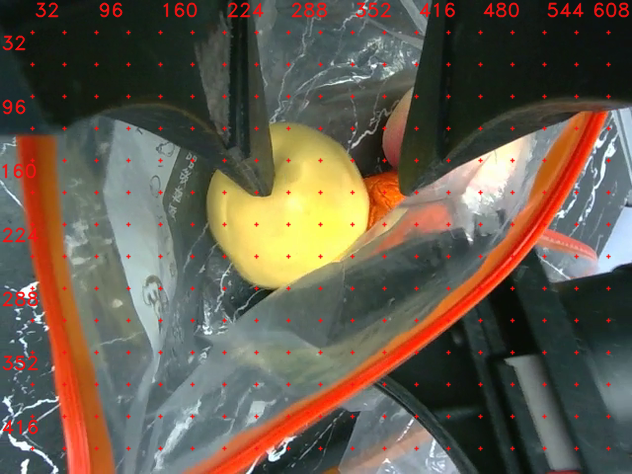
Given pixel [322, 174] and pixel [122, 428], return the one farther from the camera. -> Pixel [122, 428].
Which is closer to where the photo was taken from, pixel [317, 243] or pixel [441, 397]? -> Pixel [441, 397].
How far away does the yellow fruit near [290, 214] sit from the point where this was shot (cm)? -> 15.4 cm.
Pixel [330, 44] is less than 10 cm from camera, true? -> No.
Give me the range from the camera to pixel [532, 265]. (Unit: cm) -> 11.8 cm.
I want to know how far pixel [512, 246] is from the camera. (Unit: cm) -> 11.6 cm.
